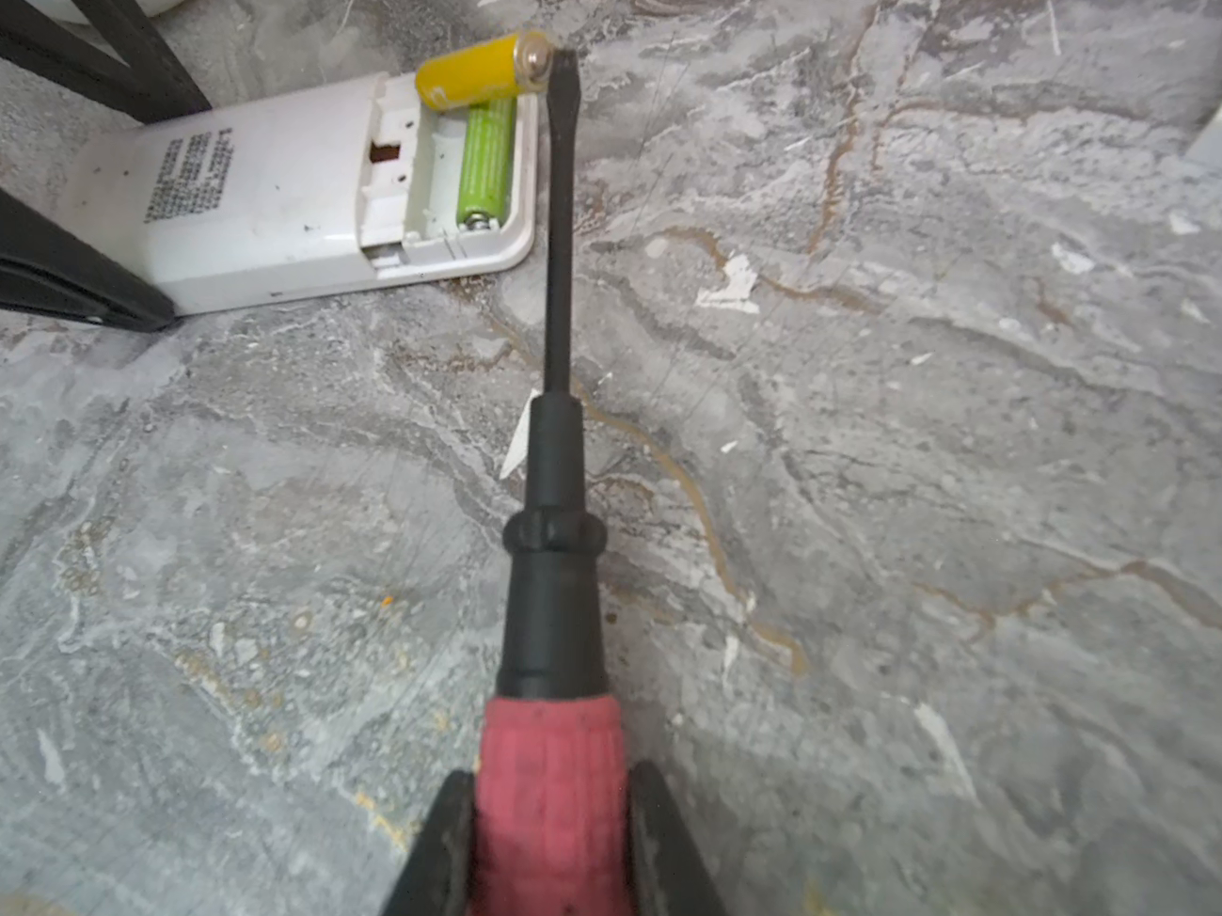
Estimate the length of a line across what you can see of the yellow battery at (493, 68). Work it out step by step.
Actual size ≈ 3.0 cm
Edge pixels: (417, 86), (552, 55)
Size in pixels = √((552 − 417)² + (86 − 55)²) = 139 px
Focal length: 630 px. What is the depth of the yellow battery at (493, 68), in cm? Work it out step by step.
Depth = focal length × actual size / size in pixels = 630 × 3.0 / 139 = 13.6 cm
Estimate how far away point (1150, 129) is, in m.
0.123
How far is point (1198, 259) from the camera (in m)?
0.112
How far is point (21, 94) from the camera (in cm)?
22.0
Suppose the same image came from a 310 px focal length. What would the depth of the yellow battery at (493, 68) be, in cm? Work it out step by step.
Depth = focal length × actual size / size in pixels = 310 × 3.0 / 139 = 6.7 cm
